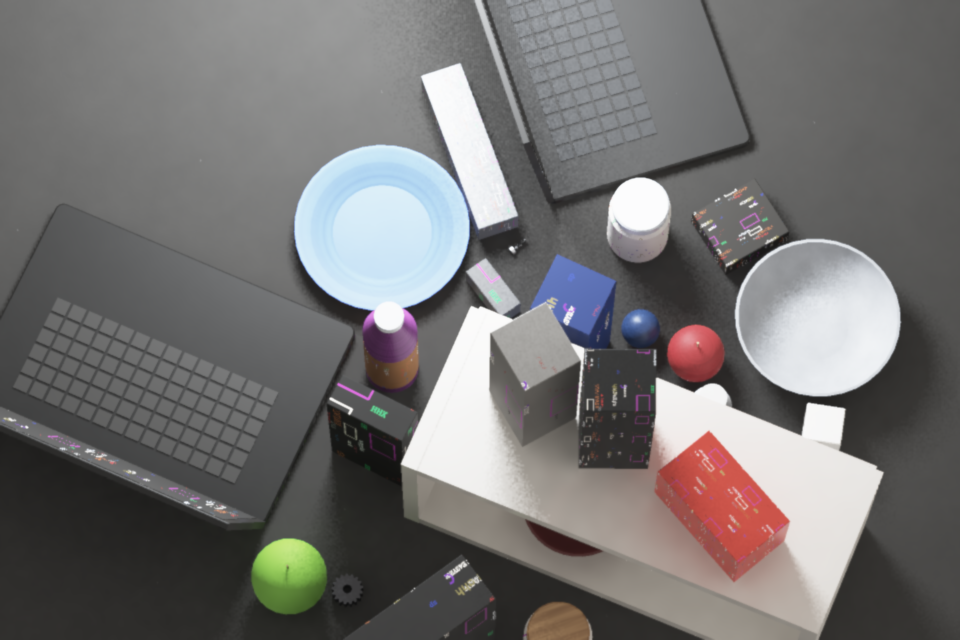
What's the distance from my viewpoint to the bowl at (817, 317)?
around 4.46 m

From the camera, how far is the spot at (872, 353)?
around 4.44 m

At what distance from the camera does the box at (370, 428) appear?
around 4.25 m

Is it more than 1.8 m from the camera to the spot at (845, 295)?
yes

Please tell me the depth of the spot at (481, 149) as seen from the camera.
around 4.49 m

Report the depth value at the ball at (640, 328).
around 4.42 m

